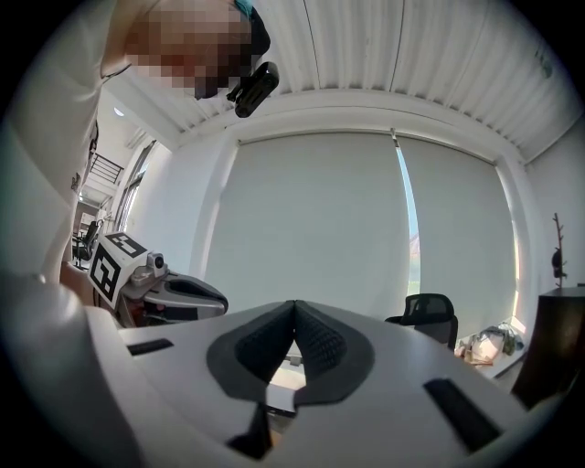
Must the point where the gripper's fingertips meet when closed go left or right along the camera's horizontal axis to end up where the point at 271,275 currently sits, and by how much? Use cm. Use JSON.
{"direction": "left", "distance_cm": 16.8}

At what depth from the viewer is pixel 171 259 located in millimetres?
1078

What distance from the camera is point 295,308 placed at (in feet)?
0.336

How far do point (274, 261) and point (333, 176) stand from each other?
874 millimetres

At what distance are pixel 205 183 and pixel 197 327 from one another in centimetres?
152.7

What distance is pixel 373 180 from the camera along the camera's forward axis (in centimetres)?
106.0

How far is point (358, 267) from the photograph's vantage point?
37.25 inches

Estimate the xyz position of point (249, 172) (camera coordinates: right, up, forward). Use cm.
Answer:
(-47.3, 64.6, 133.8)

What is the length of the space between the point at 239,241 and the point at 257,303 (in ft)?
1.758

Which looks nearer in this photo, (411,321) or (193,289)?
(193,289)

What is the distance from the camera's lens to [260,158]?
4.444 feet

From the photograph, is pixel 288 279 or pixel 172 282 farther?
pixel 288 279

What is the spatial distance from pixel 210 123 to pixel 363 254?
7.535ft

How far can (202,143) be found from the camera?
1443 millimetres

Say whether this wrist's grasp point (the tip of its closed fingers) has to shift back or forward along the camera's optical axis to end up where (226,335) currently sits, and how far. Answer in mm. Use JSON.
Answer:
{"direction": "back", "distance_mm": 55}

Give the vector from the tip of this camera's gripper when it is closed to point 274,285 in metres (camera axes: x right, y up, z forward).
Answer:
(-0.145, -0.344, 0.918)

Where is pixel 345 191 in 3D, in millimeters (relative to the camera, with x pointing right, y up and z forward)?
(429, 355, 1085)

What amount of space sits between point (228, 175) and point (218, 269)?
100.0 centimetres

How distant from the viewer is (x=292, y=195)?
116.8 cm

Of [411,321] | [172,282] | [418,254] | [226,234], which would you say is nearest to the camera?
[172,282]

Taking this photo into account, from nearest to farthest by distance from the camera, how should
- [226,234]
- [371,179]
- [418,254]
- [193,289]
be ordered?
1. [193,289]
2. [418,254]
3. [371,179]
4. [226,234]

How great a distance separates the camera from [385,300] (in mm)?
857

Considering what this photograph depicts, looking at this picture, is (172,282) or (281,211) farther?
(281,211)

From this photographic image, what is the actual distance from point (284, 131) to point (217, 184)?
942 millimetres

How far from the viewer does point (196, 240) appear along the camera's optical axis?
109.4cm

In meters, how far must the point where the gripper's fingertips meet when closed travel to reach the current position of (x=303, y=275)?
0.936

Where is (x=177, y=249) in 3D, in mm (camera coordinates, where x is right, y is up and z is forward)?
(-1106, -151, 1083)
